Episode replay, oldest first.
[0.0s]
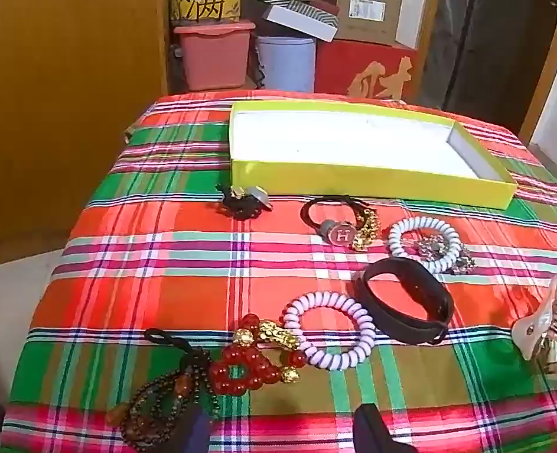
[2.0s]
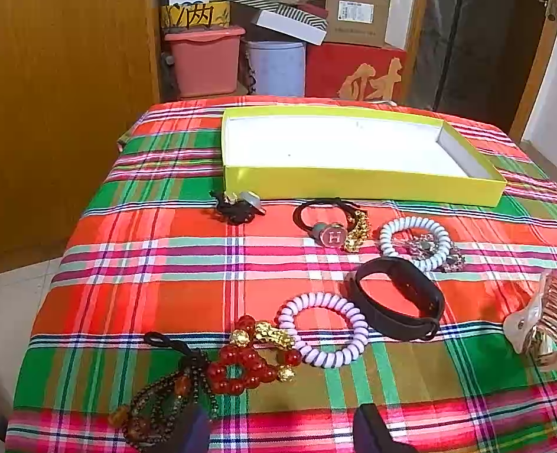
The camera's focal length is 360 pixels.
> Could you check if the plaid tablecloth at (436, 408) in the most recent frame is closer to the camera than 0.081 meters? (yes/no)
no
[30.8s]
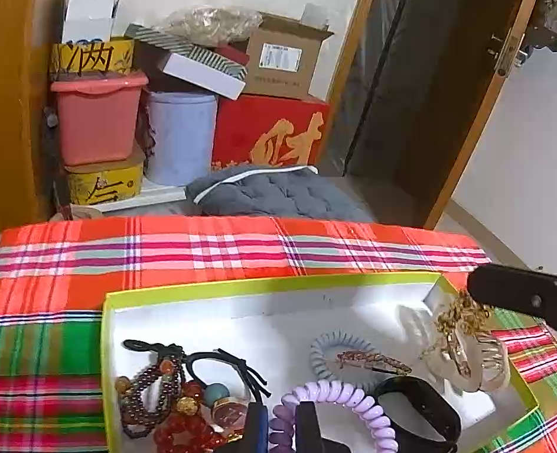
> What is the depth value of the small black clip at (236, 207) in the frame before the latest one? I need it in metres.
0.278 meters
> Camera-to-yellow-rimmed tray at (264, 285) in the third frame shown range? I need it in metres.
0.244 meters
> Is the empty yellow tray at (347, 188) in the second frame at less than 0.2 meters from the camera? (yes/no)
no
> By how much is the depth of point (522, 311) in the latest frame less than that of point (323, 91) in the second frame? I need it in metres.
1.109 meters
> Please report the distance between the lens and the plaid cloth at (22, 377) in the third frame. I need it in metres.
0.167 meters
